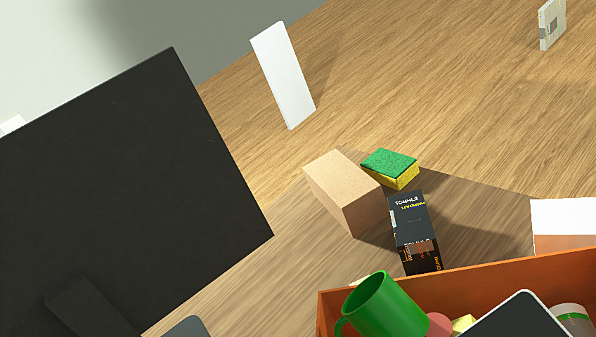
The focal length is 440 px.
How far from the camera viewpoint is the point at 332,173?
950 millimetres

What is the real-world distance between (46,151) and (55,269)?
0.175m

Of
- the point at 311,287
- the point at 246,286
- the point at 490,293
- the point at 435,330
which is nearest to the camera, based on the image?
the point at 435,330

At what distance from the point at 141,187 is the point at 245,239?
214mm

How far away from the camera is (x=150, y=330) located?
2.905ft

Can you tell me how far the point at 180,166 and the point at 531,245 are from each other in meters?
0.589

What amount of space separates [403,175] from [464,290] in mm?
361

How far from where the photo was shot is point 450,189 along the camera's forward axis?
90.2cm

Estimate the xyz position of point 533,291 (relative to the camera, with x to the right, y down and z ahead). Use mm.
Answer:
(331, 172, 612)

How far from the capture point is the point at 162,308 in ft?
2.388

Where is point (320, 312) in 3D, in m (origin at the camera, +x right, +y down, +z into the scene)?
(0.032, 0.207, 0.628)

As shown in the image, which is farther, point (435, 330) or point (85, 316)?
point (85, 316)

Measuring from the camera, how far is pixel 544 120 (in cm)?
243.7

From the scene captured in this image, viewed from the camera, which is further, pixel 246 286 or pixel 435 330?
pixel 246 286

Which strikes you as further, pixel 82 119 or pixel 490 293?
pixel 490 293

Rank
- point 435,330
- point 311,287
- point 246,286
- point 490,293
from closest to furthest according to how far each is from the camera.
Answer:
point 435,330
point 490,293
point 311,287
point 246,286

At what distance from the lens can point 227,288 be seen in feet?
2.965

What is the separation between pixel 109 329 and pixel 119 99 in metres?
0.349

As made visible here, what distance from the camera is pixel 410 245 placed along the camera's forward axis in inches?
28.41

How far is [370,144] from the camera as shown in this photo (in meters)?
2.857

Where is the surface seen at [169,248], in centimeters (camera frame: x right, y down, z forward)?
(-20.6, 12.9, 70.0)

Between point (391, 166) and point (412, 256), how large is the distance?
0.905ft

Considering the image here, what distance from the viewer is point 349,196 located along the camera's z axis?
2.843 ft
